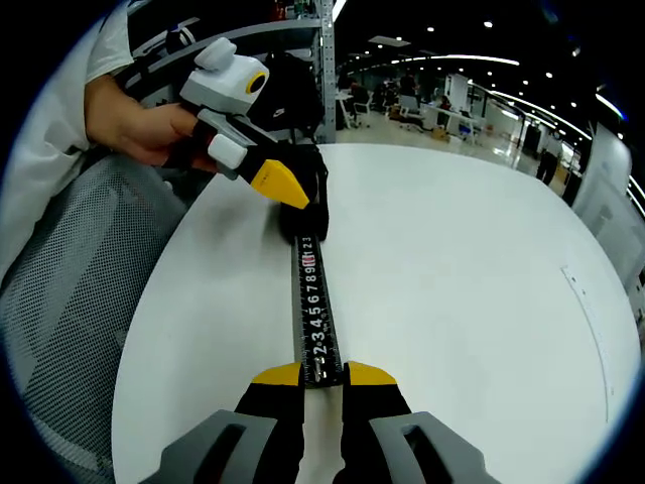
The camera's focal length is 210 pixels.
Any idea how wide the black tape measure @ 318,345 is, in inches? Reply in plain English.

That'd be about 1.0 in.

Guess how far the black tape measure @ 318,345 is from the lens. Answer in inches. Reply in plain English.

Depth: 4.8 in.

